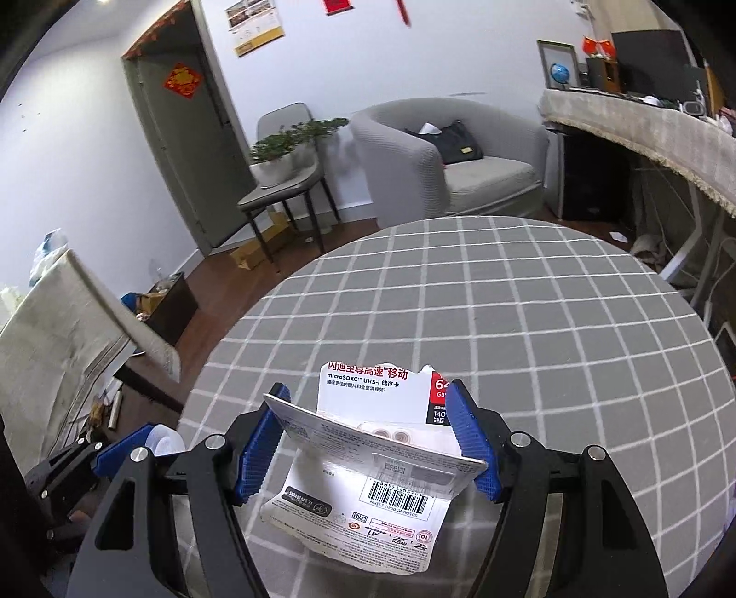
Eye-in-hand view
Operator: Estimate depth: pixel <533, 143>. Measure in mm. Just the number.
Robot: 830
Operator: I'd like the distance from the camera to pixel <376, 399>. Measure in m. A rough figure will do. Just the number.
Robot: 0.13
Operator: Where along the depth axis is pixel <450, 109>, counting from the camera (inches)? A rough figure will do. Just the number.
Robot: 41
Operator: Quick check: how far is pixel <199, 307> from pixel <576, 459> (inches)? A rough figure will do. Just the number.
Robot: 70
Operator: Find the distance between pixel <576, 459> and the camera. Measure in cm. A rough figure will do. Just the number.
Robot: 6
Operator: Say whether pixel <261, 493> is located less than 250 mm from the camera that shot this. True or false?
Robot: true
